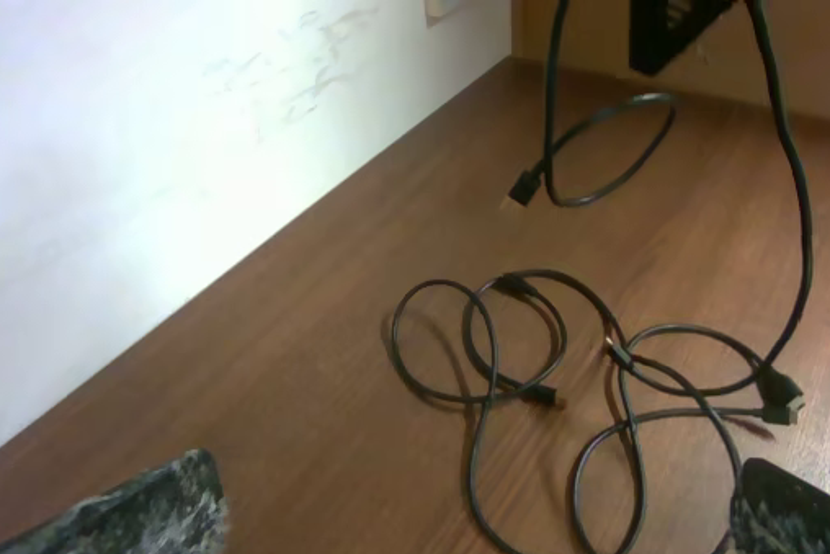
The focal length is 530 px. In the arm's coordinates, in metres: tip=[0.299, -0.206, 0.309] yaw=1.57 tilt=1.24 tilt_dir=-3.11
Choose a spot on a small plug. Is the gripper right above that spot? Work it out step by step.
Small plug: pixel (786, 401)
Going straight down, the gripper lands: below the image
Offset right in the image ≈ 0.229 m
Offset up in the image ≈ 0.209 m
Image right, in the arm's axes = (cos(yaw), sin(yaw)) = (cos(1.57), sin(1.57)) = (0.001, 1.000)
Image up, in the arm's axes = (-sin(yaw), cos(yaw)) = (-1.000, 0.001)
Move = offset right × image right + offset up × image up = 0.229 × (0.001, 1.000) + 0.209 × (-1.000, 0.001) = (-0.209, 0.229) m
Target = tip + move = (0.299, -0.206) + (-0.209, 0.229) = (0.090, 0.023) m
Distance to move = √((-0.209)² + 0.229²) = 0.310 m
Lined up (within 0.02 m)? 0.310 ≥ 0.02, so no
